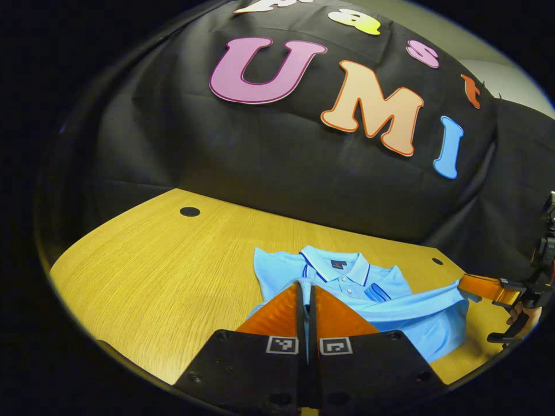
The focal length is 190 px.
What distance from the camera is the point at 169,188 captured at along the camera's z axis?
0.548 m

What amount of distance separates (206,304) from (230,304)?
1.38 inches

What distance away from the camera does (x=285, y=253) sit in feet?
1.168

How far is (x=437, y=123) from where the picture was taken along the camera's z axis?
1.313 ft

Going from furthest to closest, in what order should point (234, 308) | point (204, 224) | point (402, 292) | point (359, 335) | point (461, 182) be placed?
point (461, 182), point (204, 224), point (402, 292), point (234, 308), point (359, 335)

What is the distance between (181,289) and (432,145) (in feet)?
2.612

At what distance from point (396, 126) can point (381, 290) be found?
0.524m

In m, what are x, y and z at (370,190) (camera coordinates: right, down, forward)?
(0.285, -0.062, 0.515)

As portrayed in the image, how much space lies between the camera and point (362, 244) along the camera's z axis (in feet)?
1.589

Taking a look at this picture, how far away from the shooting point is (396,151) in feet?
1.508

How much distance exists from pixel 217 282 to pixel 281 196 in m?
0.351

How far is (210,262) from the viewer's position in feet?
0.953

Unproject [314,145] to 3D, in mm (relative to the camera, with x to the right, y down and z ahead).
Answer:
(98, -200, 482)

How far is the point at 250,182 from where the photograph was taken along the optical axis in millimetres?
531

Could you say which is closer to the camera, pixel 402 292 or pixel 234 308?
pixel 234 308

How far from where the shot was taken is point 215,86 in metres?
0.422

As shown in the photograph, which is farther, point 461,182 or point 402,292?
point 461,182

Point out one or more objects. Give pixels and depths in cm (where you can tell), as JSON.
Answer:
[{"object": "light blue polo shirt", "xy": [430, 324]}, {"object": "wooden table", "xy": [170, 277], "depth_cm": 22.8}]
